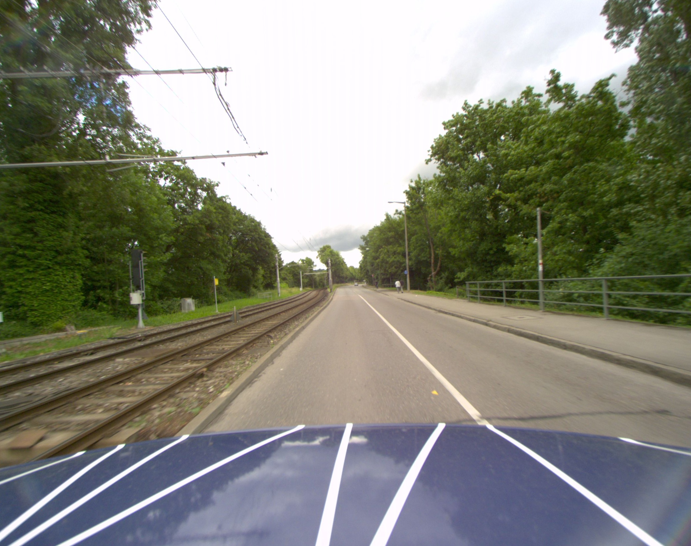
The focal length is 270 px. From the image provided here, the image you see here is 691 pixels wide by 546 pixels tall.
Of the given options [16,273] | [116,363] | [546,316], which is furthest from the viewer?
[16,273]

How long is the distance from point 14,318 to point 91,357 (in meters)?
6.91

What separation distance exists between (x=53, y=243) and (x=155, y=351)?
768cm

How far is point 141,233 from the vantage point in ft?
52.7

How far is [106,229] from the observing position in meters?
14.8

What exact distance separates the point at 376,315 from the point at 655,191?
37.1ft

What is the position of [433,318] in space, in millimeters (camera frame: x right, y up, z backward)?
(3653, -1895, -11085)

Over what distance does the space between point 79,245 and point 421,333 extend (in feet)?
49.5

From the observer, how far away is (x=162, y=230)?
57.8ft

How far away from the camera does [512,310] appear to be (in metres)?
10.9

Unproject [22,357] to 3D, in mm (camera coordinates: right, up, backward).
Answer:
(-8967, -2355, -7658)

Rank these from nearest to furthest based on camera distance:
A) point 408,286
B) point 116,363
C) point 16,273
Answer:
point 116,363 → point 16,273 → point 408,286

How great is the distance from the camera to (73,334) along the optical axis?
11164 mm

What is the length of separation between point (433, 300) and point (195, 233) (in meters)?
18.4

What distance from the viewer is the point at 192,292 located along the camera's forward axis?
90.7 ft

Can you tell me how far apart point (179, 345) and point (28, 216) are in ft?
26.5

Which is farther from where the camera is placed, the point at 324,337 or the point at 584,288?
the point at 584,288

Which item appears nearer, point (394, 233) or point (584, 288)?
point (584, 288)

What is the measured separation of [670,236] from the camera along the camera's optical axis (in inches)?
331

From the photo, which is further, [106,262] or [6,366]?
[106,262]

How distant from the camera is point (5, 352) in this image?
911 centimetres

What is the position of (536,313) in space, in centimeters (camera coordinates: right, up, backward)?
(710, -150, -991)

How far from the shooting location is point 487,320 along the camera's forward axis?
30.1 ft
